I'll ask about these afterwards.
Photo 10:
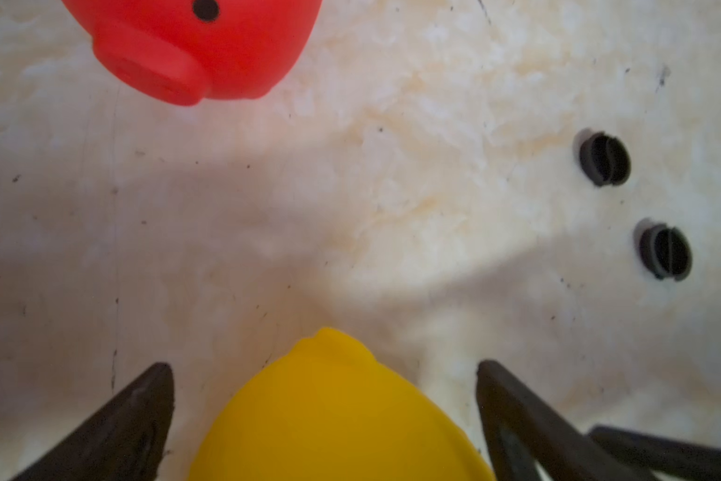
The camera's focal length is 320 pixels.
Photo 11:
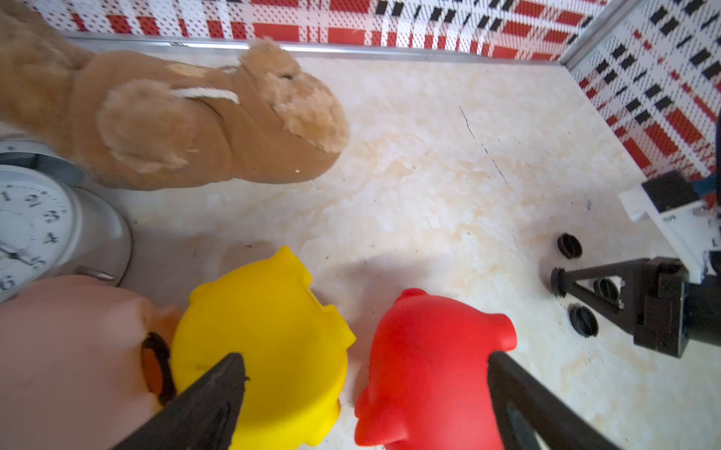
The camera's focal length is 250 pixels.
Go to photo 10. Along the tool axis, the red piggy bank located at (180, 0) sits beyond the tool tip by 1.8 in.
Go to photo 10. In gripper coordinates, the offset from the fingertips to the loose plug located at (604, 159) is 7.5 in to the right, 0.6 in up and 5.4 in forward.
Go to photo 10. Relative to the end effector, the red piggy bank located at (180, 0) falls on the left.
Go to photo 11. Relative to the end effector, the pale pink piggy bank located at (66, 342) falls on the left.
